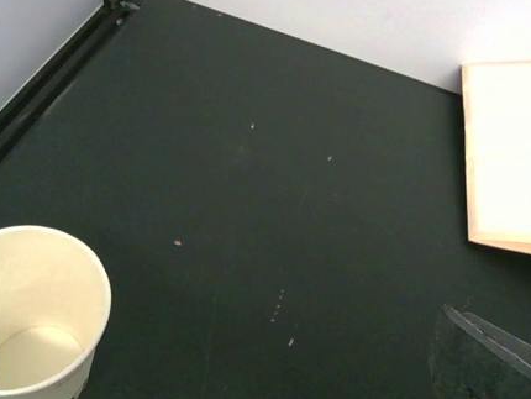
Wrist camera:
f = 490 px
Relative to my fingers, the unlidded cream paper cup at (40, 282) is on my left.
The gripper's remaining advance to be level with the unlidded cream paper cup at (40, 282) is 154 mm.
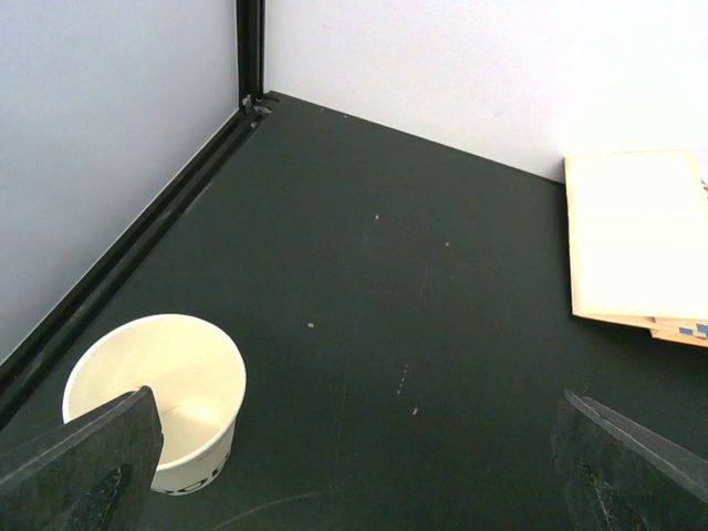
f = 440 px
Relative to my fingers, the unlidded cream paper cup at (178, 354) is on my left.
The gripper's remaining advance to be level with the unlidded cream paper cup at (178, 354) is 146 mm.
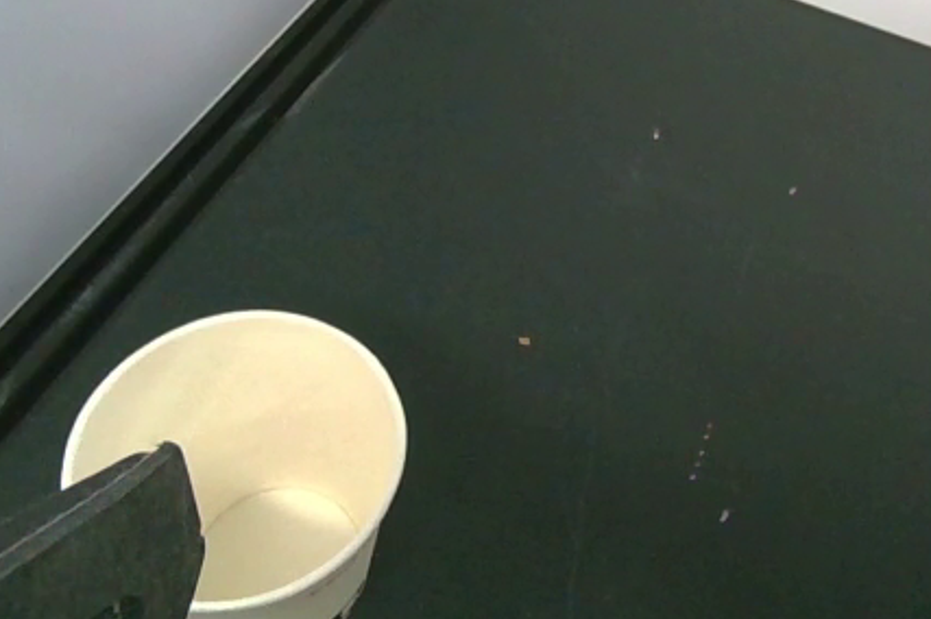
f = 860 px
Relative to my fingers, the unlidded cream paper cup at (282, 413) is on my left.
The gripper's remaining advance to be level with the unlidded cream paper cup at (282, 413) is 155 mm.
